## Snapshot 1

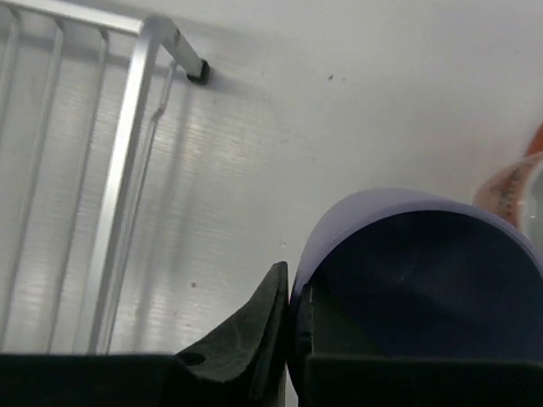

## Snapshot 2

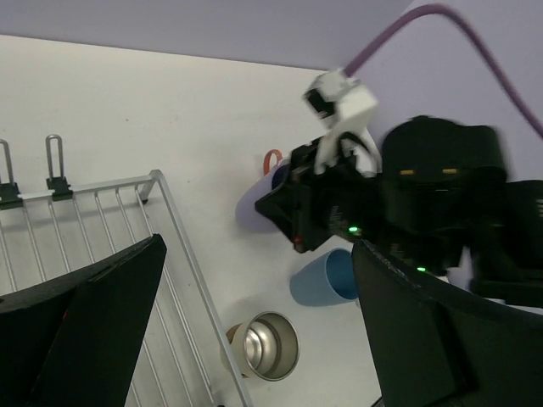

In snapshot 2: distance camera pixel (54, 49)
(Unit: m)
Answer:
0.495 m
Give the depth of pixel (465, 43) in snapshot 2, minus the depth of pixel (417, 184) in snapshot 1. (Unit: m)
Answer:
0.425 m
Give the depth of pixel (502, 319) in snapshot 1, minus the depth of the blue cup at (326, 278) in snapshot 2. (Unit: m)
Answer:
-0.318 m
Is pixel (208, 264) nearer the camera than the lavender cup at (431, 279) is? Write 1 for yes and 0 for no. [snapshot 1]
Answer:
0
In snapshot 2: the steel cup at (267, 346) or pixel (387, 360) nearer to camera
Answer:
Pixel (387, 360)
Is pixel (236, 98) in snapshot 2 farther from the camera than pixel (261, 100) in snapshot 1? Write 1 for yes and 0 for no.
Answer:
1
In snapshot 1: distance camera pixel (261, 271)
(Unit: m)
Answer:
0.298 m
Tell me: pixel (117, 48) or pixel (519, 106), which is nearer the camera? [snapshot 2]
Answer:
Pixel (117, 48)
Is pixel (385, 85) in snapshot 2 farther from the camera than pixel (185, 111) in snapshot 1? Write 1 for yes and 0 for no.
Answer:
1
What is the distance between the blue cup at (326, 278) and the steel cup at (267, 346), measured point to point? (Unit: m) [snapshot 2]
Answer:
0.120 m
